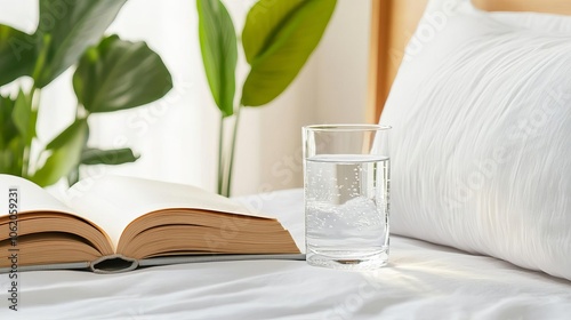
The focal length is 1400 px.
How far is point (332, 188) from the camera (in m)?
1.233
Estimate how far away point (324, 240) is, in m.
1.238
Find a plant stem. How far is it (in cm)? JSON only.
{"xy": [232, 151], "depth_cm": 196.7}
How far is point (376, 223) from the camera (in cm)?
123.5
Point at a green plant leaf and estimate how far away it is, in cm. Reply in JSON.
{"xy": [120, 76], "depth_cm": 179.9}
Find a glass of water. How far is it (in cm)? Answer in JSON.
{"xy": [346, 196], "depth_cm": 123.1}
